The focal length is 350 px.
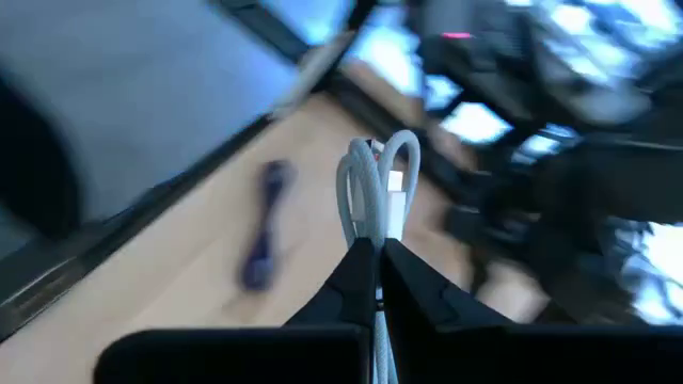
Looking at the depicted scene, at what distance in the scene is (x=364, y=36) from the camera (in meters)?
0.490

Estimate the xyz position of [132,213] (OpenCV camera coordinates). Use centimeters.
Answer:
(-20.0, 1.9, 32.0)

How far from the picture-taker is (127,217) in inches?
12.47

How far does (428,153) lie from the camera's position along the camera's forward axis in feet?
1.852

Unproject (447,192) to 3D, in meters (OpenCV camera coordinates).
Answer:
(0.165, -0.002, 0.571)

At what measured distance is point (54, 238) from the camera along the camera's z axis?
0.242 metres

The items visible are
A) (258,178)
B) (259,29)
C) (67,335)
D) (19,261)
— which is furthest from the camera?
(259,29)

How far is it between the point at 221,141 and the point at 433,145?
33.9 cm

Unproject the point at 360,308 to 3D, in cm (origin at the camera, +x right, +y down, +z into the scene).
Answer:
(0.2, 2.1, 6.4)

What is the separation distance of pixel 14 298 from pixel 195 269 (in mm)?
127

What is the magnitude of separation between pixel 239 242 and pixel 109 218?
0.116 meters

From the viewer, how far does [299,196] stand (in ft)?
1.395

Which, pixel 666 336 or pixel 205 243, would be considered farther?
pixel 205 243

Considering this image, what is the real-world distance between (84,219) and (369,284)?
32.0 centimetres

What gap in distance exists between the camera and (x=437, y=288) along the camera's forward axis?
71mm

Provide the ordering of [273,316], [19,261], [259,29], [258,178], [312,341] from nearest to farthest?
[312,341], [19,261], [273,316], [258,178], [259,29]

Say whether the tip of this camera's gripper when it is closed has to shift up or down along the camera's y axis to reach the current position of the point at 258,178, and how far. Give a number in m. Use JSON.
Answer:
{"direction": "up", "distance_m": 0.036}

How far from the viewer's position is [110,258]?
294 mm

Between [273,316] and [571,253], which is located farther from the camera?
[273,316]

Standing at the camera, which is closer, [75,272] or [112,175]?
[75,272]

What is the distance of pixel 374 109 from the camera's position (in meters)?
0.573

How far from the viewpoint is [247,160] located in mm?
416

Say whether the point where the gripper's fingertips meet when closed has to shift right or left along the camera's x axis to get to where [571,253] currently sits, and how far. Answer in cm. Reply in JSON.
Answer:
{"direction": "right", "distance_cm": 14.9}

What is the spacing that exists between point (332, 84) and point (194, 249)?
0.334 meters

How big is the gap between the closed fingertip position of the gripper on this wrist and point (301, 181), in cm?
33.9

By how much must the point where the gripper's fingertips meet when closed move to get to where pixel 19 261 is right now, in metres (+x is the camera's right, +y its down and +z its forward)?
(-0.221, 0.025, 0.112)

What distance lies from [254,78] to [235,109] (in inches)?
2.90
